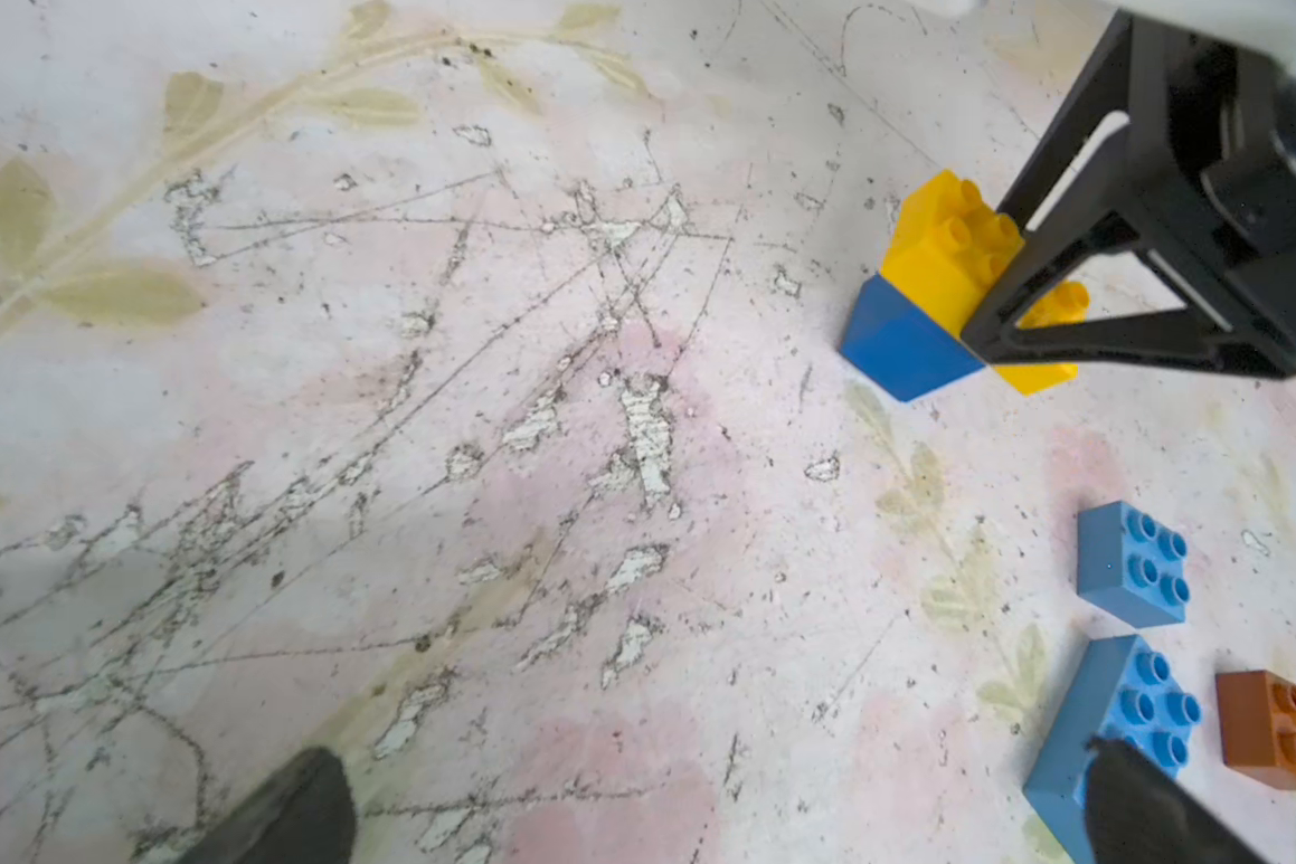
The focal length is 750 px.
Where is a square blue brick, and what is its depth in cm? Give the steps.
Position in the image: (1129, 552)
Endpoints: (1077, 564), (1184, 564)
Apparent span = 1184 − 1077 = 107 px
Actual span ≈ 3.9 cm
Depth = focal length × actual span ÷ apparent span = 750 × 3.9 ÷ 107 = 27.3 cm
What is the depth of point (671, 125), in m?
0.27
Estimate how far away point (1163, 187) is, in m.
0.15
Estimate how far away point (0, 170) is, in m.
0.17
